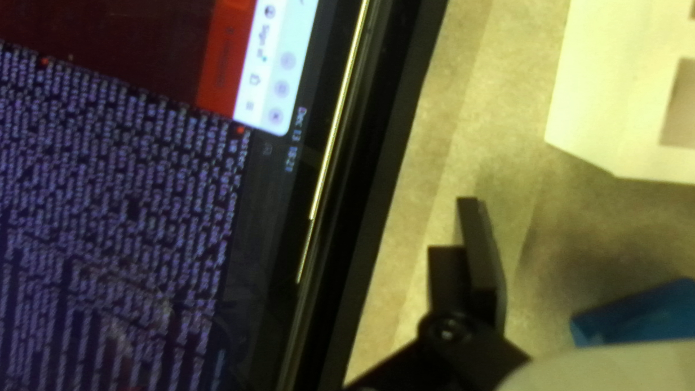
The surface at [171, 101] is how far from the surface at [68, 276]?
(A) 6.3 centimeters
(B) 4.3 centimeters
A
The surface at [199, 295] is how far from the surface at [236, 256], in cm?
1.7 centimeters
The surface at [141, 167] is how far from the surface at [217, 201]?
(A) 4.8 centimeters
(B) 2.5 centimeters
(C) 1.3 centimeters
B
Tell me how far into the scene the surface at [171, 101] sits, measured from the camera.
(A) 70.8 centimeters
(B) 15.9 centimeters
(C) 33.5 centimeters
B
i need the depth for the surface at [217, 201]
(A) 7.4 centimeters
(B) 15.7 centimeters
B
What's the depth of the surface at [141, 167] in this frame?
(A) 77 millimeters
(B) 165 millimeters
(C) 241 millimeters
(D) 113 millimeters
B
